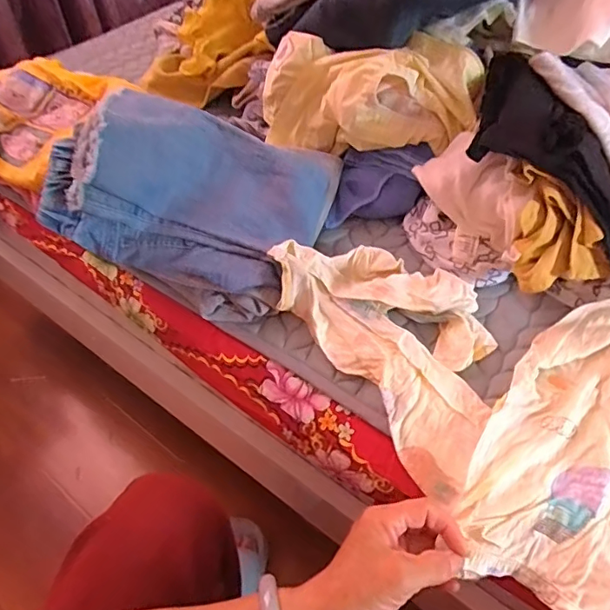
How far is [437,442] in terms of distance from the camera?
0.439 m

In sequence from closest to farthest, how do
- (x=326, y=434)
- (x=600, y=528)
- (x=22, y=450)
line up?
1. (x=600, y=528)
2. (x=326, y=434)
3. (x=22, y=450)

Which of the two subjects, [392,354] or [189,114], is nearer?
[392,354]

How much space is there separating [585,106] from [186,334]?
1.575 ft

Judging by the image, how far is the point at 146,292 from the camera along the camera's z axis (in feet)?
1.944

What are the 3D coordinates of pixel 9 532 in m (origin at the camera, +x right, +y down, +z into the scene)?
(-0.737, 0.566, 1.270)

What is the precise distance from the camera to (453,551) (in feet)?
1.253

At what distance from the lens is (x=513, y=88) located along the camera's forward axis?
514 millimetres

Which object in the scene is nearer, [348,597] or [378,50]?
[348,597]

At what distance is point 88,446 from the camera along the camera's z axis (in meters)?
1.438

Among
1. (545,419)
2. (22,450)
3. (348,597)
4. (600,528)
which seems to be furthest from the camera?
(22,450)

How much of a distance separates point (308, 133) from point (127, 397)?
1124mm

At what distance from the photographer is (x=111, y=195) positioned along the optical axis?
524 millimetres

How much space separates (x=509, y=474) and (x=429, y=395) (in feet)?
0.295

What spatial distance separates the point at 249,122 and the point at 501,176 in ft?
1.177

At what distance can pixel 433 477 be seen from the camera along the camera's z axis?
0.436 meters

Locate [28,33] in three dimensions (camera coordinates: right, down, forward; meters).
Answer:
(-0.844, -0.828, 1.554)

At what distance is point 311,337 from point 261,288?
0.072m

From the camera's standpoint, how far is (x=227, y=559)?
0.465 metres

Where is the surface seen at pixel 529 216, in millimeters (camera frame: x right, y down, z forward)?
(209, -82, 473)

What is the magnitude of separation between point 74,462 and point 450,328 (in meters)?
1.269

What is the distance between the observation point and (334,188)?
1.989ft

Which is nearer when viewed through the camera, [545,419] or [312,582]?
[312,582]
